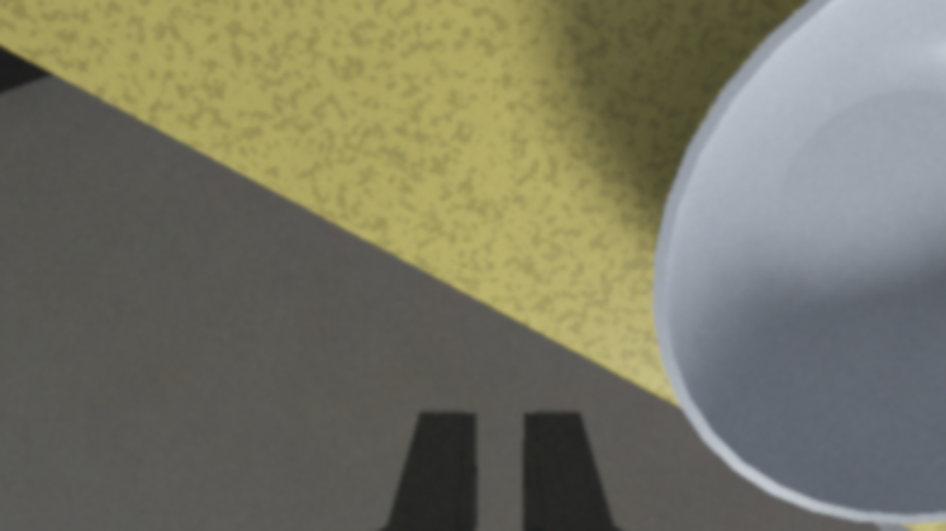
**Determine if the bowl at (908, 230) is positioned left of the end effector.
(A) No (B) Yes**
A

**What left-right shift would put the TCP in line with the surface at (937, 486)?
(A) left 12cm (B) right 12cm**
B

**The gripper should point straight at the surface at (104, 95). How far must it move in each in-plane direction?
(A) right 10cm, up 5cm (B) right 10cm, down 5cm (C) left 10cm, up 5cm (D) left 10cm, down 5cm**
C

**What is the forward (approach-axis) distance from the jaw tips to the bowl at (908, 230)?
(A) 9cm (B) 6cm**
A

**how far do the fingers have to go forward to get to the surface at (937, 486)
(A) 3cm (B) 6cm**
B

**Need the left-right offset of the surface at (47, 384) wrt the fingertips.
(A) left 24cm (B) right 24cm**
A

**In this picture, how far from the camera is the surface at (104, 95)?
(A) 10cm (B) 40cm (C) 5cm (D) 20cm**
D

